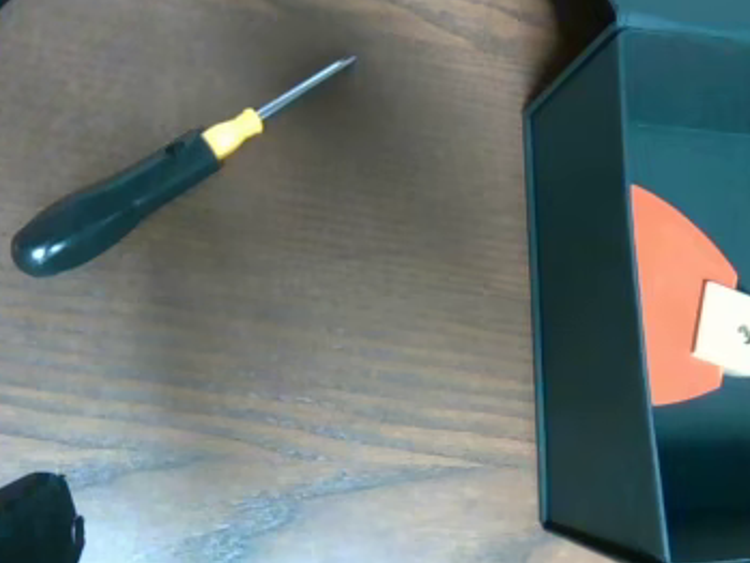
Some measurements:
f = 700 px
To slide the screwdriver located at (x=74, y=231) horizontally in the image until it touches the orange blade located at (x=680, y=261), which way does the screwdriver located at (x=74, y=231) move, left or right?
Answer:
right
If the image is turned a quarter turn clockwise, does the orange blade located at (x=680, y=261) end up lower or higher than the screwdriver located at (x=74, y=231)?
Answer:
lower
